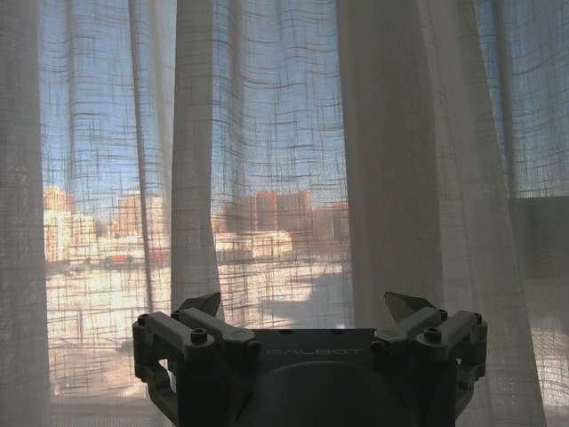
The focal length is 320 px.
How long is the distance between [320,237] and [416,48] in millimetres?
347

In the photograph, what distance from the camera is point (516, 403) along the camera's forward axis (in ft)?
1.560

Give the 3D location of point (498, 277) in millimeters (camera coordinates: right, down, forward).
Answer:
(345, 104, 498)

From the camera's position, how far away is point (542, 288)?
510 millimetres

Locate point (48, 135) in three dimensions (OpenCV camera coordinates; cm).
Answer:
(-41.6, -13.6, 58.2)

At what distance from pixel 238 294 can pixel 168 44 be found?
17.63 inches

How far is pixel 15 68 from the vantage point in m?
0.575

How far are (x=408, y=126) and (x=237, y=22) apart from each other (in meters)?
0.334

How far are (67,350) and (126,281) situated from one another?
155 millimetres

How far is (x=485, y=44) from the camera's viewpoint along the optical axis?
0.561 meters

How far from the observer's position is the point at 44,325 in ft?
1.808

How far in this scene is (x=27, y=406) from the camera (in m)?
0.522

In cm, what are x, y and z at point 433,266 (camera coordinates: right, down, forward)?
(24.4, 8.7, 50.0)

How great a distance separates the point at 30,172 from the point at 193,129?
1.074ft

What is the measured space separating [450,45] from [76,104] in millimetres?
663

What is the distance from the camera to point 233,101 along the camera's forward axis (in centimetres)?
52.1

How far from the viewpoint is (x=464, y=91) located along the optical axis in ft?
1.707

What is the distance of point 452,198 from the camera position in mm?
509
